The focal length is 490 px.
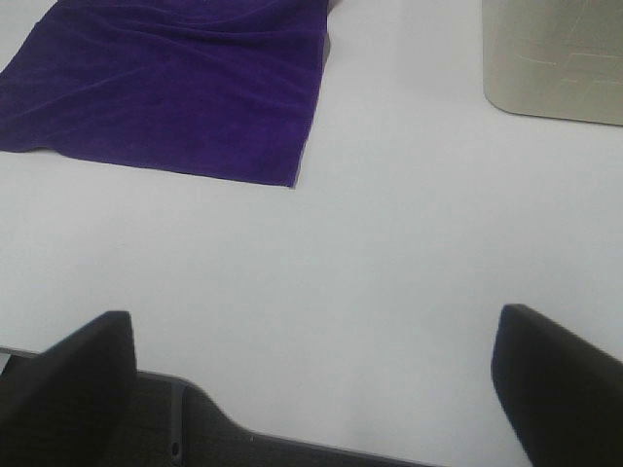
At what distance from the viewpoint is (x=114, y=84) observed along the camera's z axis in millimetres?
489

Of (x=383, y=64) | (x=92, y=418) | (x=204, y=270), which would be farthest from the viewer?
(x=383, y=64)

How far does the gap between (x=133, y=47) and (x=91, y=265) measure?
250 millimetres

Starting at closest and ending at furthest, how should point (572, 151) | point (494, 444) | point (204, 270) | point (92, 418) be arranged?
point (92, 418), point (494, 444), point (204, 270), point (572, 151)

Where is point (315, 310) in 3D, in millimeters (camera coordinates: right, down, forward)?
(3, 69, 356)

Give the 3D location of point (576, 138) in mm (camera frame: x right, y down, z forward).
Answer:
(236, -70, 437)

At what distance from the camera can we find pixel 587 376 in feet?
0.28

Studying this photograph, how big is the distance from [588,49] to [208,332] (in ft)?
1.18

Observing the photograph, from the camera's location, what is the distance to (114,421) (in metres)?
0.11

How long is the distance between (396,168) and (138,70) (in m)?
0.28

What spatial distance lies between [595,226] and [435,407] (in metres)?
0.20

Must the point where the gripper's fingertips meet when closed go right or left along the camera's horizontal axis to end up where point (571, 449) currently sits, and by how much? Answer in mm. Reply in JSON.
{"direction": "right", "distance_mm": 48}

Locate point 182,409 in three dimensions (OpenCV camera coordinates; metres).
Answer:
(-0.083, 0.124, 0.317)

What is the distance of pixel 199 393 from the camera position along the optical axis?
325 mm

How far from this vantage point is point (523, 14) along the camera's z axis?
0.38 metres

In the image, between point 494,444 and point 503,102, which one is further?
point 503,102

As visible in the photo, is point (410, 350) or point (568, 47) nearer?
point (410, 350)

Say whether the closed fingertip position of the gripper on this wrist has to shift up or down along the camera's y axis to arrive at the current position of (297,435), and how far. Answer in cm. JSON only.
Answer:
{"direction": "down", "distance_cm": 10.7}

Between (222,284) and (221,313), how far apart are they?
24 millimetres

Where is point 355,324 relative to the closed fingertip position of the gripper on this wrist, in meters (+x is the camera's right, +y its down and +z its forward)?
(0.031, 0.046, 0.229)

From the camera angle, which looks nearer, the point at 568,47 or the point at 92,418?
the point at 92,418

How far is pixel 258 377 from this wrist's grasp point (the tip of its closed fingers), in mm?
227

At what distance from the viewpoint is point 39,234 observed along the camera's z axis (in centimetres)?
40.0

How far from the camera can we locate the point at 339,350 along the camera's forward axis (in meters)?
0.34

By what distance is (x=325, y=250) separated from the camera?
0.38m

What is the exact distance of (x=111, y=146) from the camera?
1.473ft

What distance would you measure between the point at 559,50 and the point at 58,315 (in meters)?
0.43
